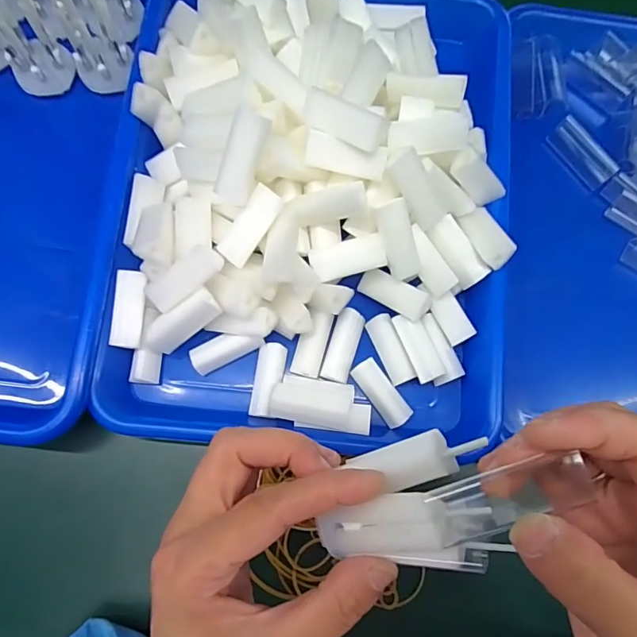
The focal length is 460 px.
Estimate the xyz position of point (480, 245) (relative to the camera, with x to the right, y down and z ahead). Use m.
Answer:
(0.100, -0.044, 0.289)

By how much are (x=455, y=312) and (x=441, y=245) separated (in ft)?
0.143

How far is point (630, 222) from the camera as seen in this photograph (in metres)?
0.335

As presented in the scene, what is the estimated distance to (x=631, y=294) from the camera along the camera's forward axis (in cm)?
32.7

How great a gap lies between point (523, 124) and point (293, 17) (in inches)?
7.06

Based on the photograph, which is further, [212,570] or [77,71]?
[77,71]

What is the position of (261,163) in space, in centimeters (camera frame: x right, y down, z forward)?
(-3.1, -8.3, 26.4)

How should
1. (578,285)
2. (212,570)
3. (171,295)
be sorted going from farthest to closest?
(578,285)
(171,295)
(212,570)

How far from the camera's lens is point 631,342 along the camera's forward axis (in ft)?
1.050

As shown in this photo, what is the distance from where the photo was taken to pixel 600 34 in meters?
0.351

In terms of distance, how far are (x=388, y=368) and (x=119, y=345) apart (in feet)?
0.538

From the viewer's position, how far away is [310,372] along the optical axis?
290mm

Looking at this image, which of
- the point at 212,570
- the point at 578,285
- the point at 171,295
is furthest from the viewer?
the point at 578,285

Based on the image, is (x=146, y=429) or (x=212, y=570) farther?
(x=146, y=429)

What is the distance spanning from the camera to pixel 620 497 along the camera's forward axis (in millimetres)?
167

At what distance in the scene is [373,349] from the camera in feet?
0.982

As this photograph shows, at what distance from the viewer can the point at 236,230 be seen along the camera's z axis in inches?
10.71

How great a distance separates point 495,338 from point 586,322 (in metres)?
0.091

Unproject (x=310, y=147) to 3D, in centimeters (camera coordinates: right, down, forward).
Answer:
(-0.4, -9.3, 26.8)

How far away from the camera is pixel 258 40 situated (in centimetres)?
28.2

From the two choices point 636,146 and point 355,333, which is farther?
point 636,146

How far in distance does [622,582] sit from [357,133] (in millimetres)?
230

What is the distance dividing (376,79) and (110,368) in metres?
0.234
